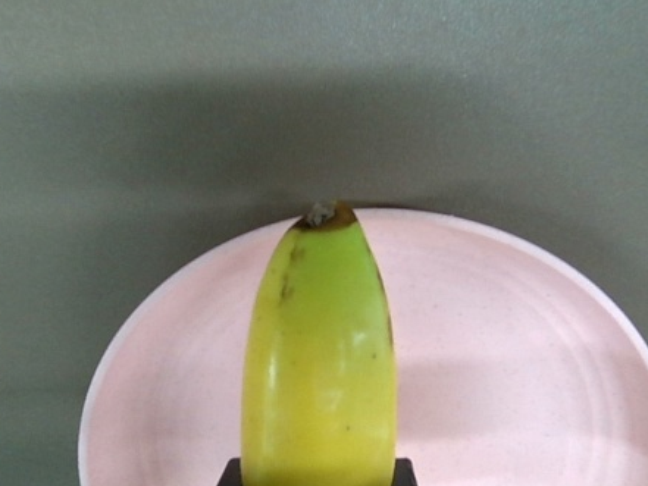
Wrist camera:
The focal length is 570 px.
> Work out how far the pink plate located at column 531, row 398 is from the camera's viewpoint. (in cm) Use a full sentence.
From the viewpoint of this photo, the pink plate located at column 531, row 398 is 18.9 centimetres away.
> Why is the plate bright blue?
The plate isn't blue; it is pale pink.
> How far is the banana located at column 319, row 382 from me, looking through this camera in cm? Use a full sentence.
The banana located at column 319, row 382 is at a depth of 12.8 centimetres.
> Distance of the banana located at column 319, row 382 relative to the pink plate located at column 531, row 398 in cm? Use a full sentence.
The straight-line distance between the pink plate located at column 531, row 398 and the banana located at column 319, row 382 is 9.7 centimetres.
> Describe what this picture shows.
A yellow-green banana is held between dark gripper tips above a pale pink plate on a grey surface.
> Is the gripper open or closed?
The gripper's tips are apart, on either side of the banana, so it is not fully closed.
